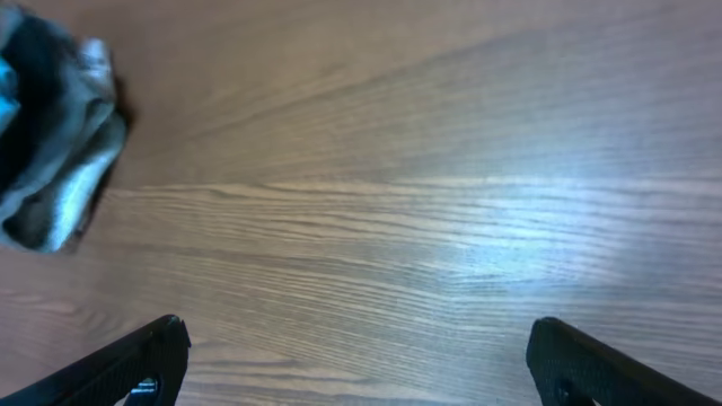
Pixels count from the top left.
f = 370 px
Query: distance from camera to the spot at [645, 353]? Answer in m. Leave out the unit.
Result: 0.217
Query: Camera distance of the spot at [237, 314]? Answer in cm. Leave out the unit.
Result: 36.4
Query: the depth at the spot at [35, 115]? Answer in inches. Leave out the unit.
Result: 18.1
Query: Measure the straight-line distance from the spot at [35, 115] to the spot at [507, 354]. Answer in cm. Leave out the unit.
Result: 59.2
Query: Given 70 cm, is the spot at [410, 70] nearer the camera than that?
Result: Yes.
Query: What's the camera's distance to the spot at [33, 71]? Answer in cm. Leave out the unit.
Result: 45.8
